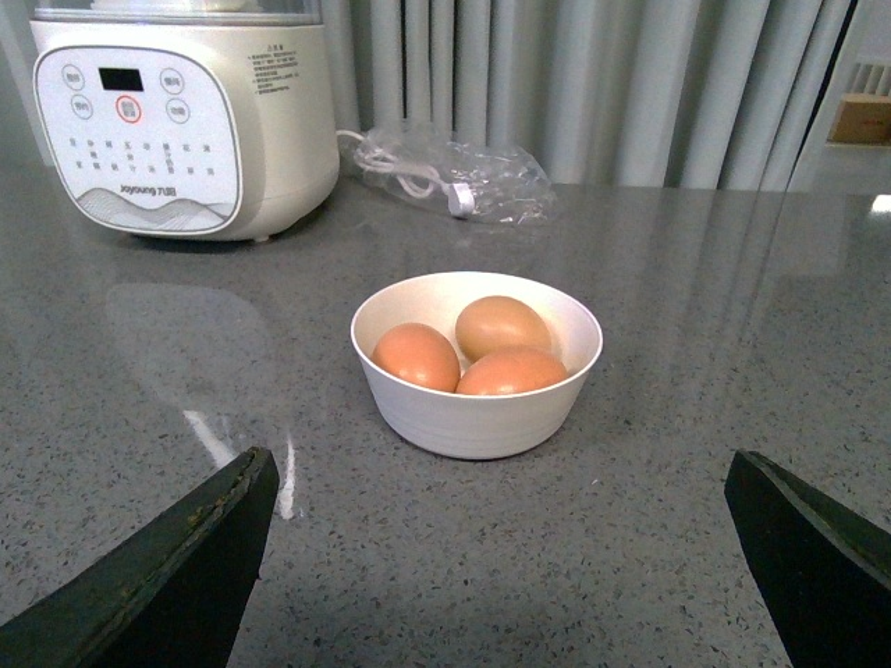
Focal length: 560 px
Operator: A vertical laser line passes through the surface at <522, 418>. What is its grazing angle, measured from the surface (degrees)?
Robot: 14
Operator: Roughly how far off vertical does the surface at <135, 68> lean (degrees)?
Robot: 1
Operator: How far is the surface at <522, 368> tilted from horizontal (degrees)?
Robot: 9
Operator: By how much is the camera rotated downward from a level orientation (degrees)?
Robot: 30
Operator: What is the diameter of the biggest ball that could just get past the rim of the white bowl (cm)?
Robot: 11
